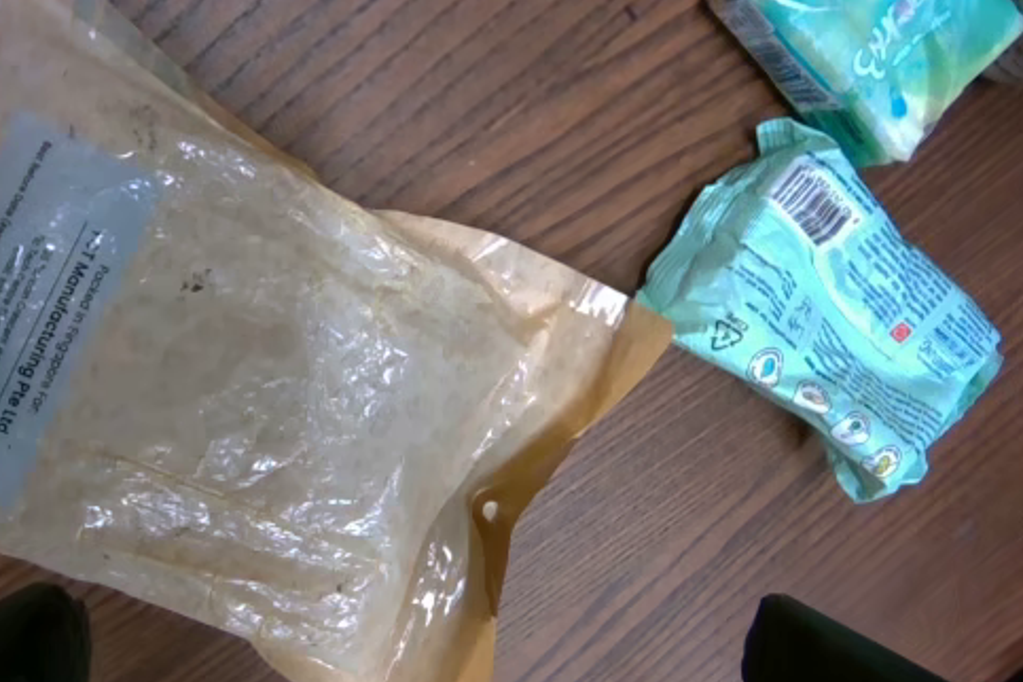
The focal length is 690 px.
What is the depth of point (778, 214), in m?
0.201
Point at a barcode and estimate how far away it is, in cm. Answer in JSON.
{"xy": [816, 206], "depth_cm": 20.2}
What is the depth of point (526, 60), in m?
0.190
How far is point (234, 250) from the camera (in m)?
0.154
